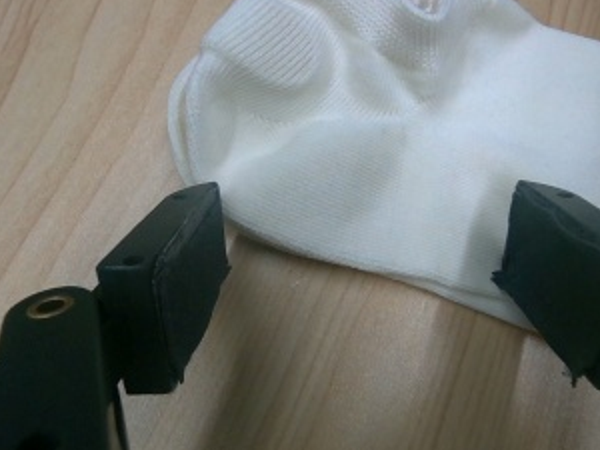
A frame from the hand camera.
The range from the camera to the spot at (159,33) is 13cm.
The spot at (53,109) is at a depth of 13cm.
The spot at (37,273) is at a depth of 11cm.
The spot at (99,349) lies at roughly 5cm from the camera.
